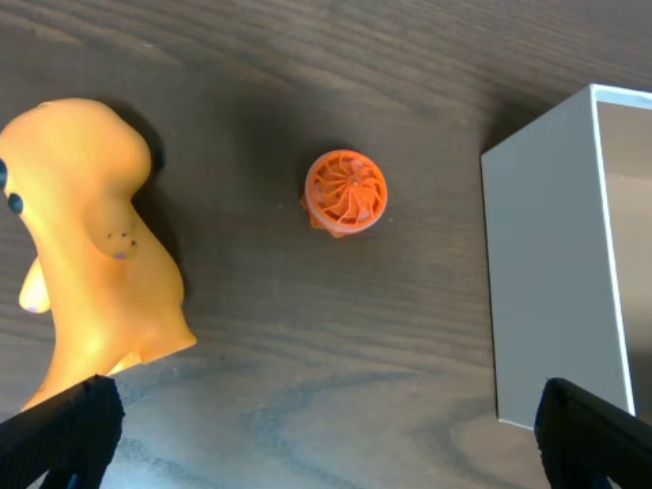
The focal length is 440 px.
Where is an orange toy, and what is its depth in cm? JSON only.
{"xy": [344, 198], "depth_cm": 26.5}
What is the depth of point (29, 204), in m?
0.193
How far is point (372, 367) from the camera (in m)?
0.276
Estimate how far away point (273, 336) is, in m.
0.265
